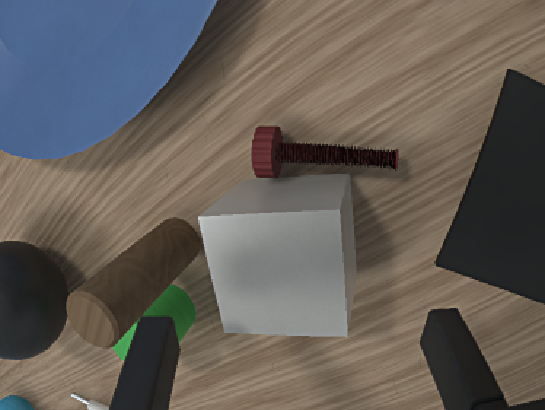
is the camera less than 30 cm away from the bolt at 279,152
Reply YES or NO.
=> YES.
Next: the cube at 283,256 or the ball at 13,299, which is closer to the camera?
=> cube
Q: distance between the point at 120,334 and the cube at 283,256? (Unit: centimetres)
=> 5.8
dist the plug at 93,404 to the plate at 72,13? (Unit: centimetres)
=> 25.2
